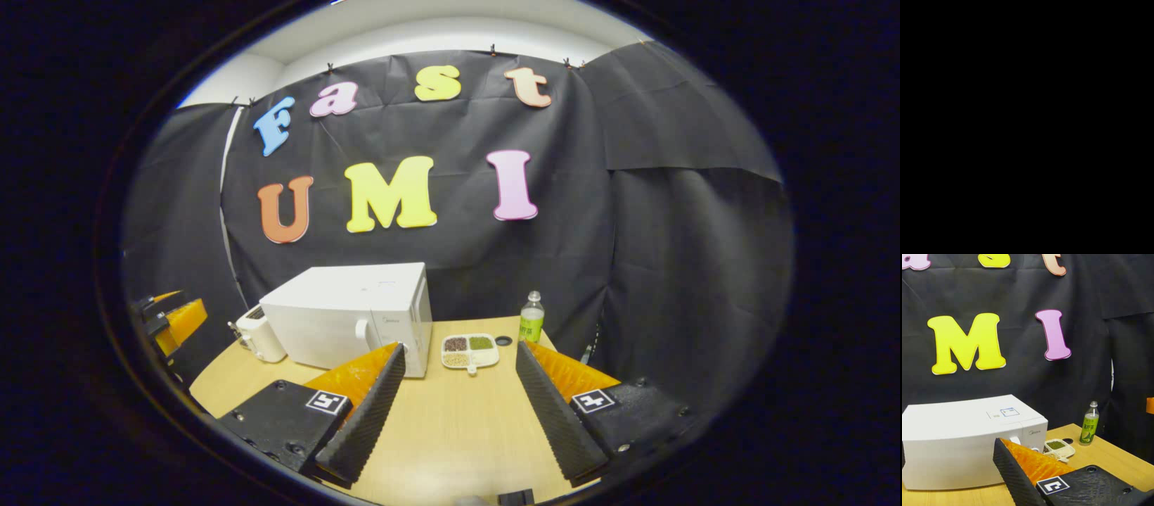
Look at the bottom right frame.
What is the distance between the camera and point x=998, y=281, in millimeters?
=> 790 mm
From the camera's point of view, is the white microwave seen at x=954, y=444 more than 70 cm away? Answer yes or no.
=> no
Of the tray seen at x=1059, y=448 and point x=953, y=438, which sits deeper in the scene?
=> the tray seen at x=1059, y=448
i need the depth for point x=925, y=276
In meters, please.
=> 0.610 m
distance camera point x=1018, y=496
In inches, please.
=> 3.6 in
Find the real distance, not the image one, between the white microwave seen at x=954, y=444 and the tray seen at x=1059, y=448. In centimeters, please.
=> 44.7 cm
